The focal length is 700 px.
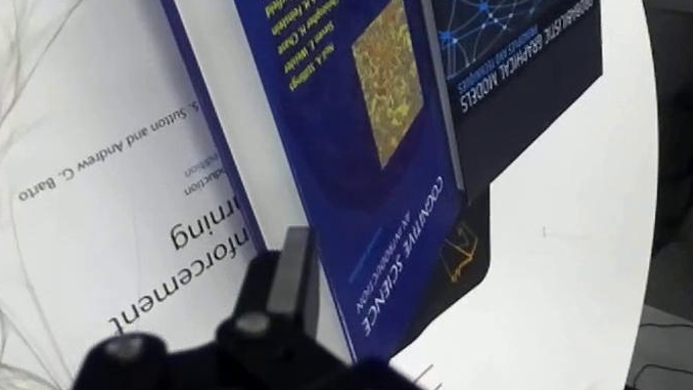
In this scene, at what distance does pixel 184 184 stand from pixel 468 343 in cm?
39.0

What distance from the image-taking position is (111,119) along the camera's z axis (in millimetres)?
294

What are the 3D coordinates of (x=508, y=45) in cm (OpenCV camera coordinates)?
(11.2, -10.4, 47.7)

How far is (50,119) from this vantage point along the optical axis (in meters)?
0.276

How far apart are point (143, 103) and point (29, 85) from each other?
0.159ft

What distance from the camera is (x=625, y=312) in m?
0.933

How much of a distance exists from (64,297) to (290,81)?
0.430 feet

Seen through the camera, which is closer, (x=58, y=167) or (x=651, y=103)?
(x=58, y=167)

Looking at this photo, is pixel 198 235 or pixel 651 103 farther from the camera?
pixel 651 103

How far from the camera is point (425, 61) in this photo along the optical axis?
42.8 cm

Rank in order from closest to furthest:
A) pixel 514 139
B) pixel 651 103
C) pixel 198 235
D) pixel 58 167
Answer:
pixel 58 167
pixel 198 235
pixel 514 139
pixel 651 103

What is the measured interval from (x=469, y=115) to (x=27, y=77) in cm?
28.2

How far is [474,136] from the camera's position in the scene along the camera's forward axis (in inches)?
18.62

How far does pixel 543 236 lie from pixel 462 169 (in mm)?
260

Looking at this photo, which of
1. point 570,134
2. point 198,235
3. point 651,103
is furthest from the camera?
point 651,103

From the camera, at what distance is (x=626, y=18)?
0.712 meters

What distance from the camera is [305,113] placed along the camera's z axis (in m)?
0.301

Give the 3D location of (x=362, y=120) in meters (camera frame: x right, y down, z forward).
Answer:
(0.008, -0.038, 0.350)

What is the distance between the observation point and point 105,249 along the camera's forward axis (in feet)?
1.010

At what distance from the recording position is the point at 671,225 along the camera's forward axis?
10.167 ft

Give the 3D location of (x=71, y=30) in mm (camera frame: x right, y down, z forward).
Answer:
(-107, -64, 273)

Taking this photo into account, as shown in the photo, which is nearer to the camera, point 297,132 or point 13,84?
point 13,84

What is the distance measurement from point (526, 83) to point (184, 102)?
0.924 feet
